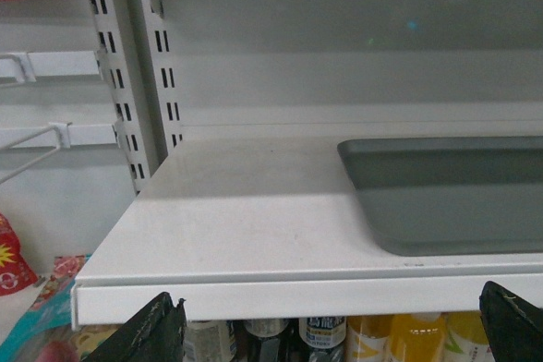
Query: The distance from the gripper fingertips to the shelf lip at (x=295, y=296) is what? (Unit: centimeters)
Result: 19.3 cm.
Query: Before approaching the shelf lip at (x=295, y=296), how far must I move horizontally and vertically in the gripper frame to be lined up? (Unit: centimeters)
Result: Left: 0.5 cm; down: 13.1 cm.
